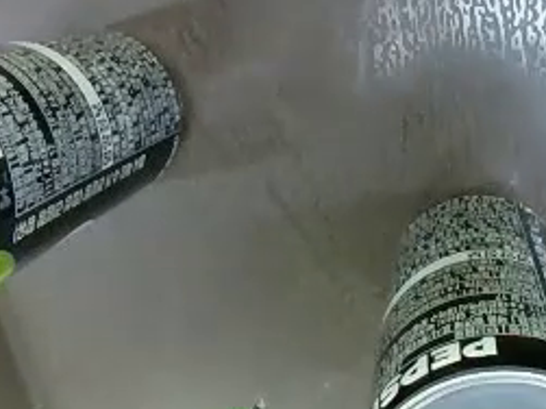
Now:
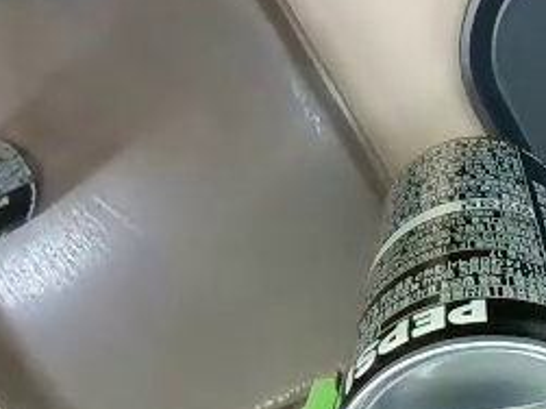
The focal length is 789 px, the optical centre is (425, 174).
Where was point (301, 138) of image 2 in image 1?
out of view
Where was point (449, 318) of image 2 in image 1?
moved
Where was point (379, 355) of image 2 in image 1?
moved
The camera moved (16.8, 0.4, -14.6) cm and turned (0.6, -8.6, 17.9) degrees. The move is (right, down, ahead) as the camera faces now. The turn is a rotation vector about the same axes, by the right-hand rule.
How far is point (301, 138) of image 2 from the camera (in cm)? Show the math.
Match in image 1: out of view, so can't triangulate
Estimated depth ≈ 37.7 cm
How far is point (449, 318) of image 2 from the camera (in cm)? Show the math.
Match in image 1: it moved, so can't triangulate
Estimated depth ≈ 13.0 cm
